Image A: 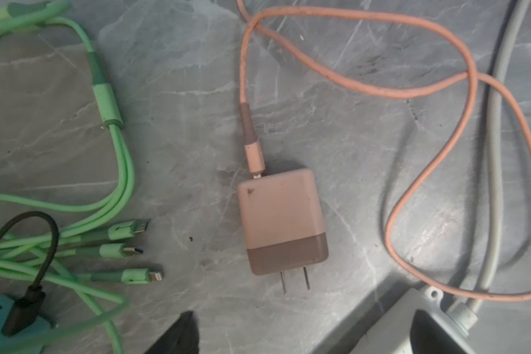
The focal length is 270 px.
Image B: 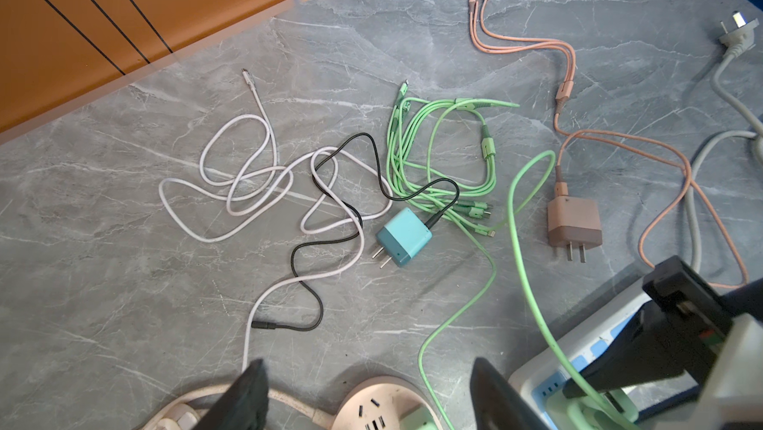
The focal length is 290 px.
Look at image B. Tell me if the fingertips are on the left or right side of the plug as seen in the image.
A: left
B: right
A
